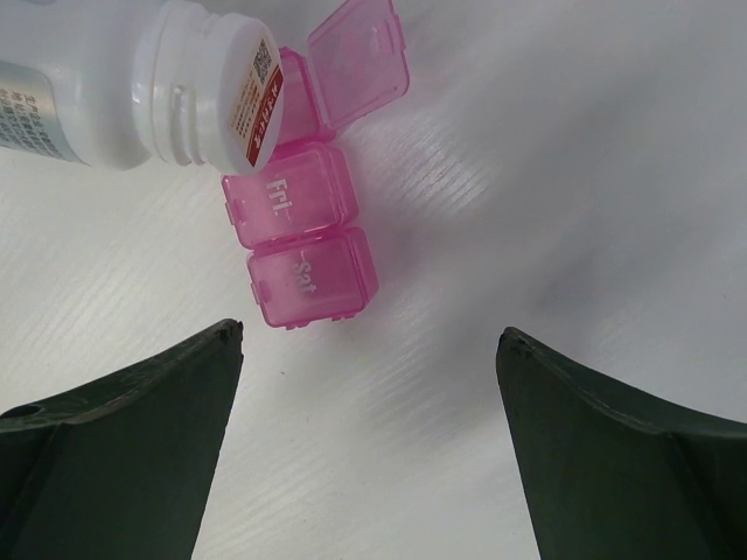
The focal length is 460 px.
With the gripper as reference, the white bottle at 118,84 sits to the left.
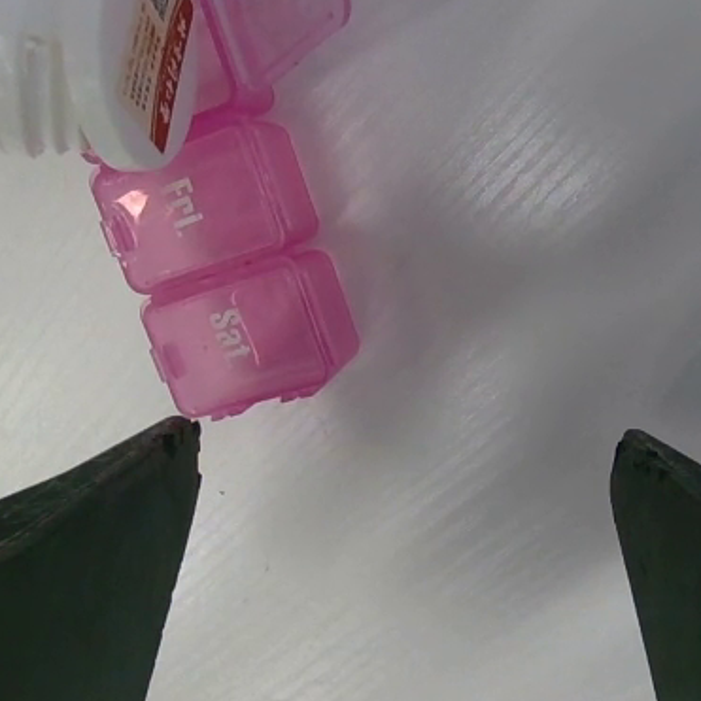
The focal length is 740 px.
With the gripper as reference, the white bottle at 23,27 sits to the left.
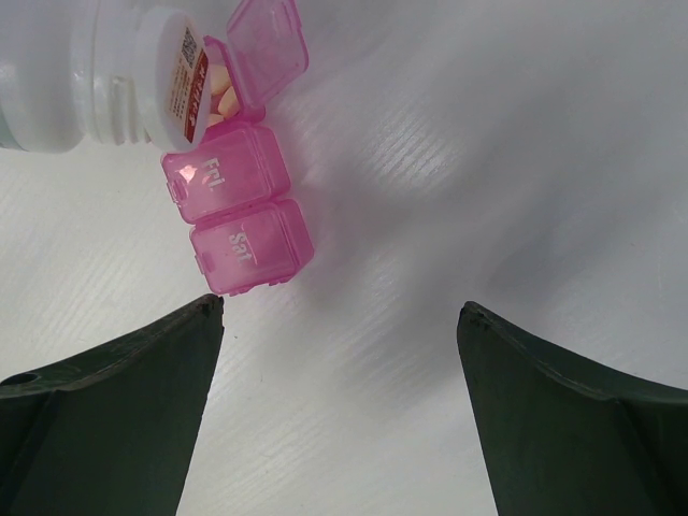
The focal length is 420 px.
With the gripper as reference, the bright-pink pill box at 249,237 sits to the left.
